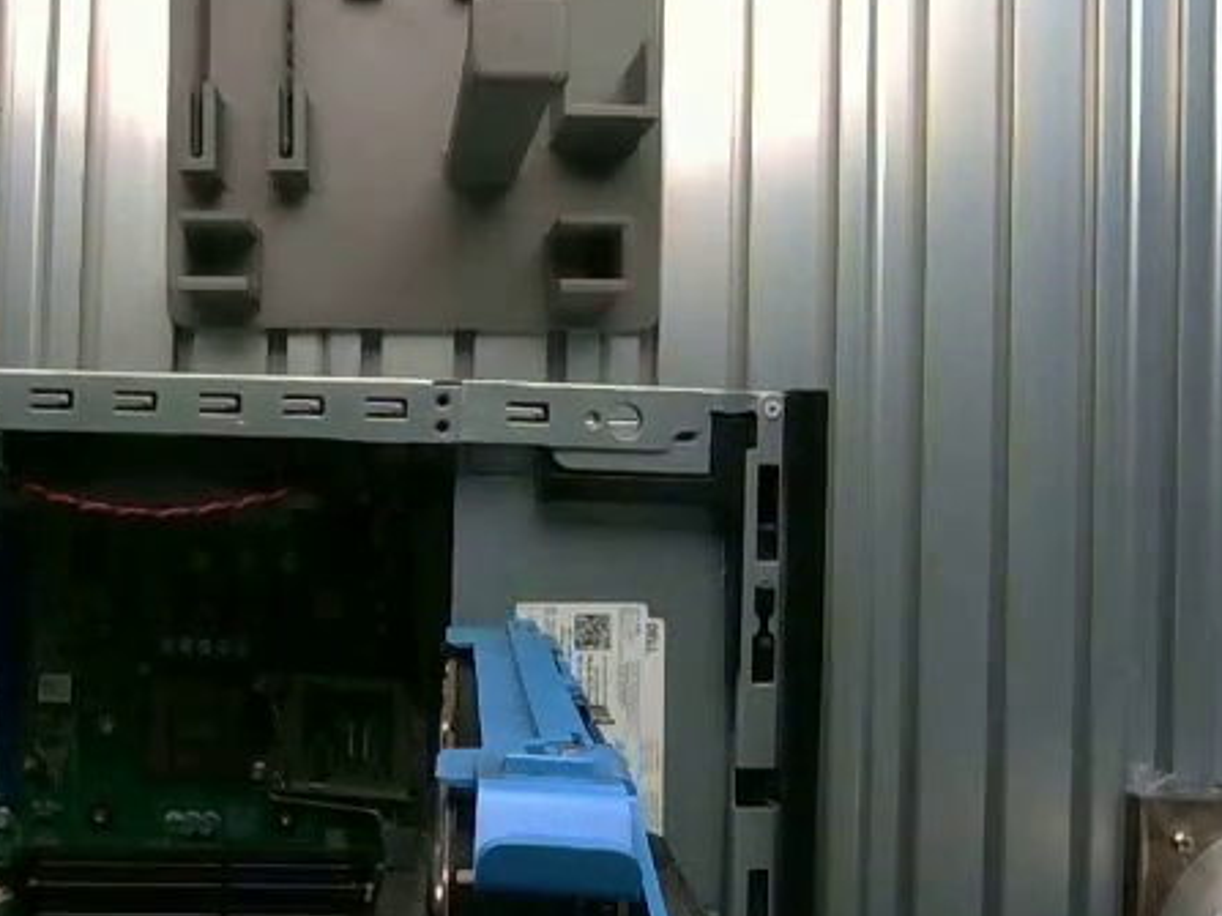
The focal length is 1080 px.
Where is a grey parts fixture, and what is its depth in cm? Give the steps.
Position in the image: (411, 91)
Opposite edges: (170, 69), (662, 69)
Apparent size = 662 - 170 = 492 px
Physical size ≈ 20.5 cm
Distance from the camera = focal length · physical size / apparent size = 1080 · 20.5 / 492 = 45.0 cm
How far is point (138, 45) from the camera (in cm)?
46.0
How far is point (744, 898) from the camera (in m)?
0.297
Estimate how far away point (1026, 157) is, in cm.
48.2
